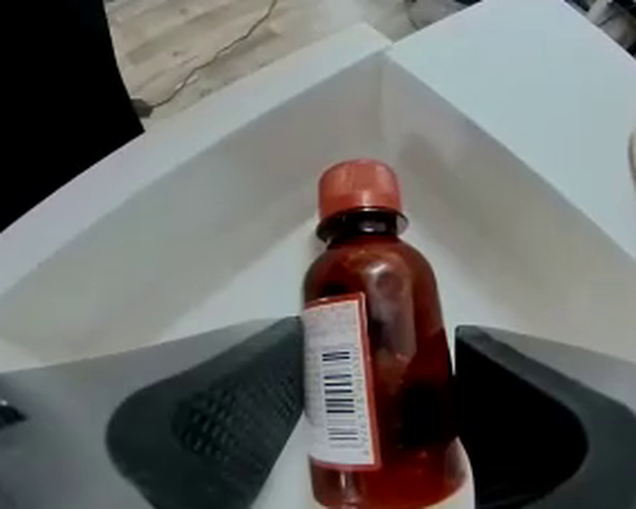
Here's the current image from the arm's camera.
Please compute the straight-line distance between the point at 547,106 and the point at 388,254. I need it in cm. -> approx 18.7 centimetres
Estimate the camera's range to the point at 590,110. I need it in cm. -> Looks like 18.3 centimetres.
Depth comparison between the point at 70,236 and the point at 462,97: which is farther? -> That would be the point at 462,97.
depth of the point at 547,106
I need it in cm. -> 18.2 centimetres or so.
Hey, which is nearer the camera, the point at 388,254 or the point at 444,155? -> Closer: the point at 388,254
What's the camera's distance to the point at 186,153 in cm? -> Estimated at 10.0 centimetres.
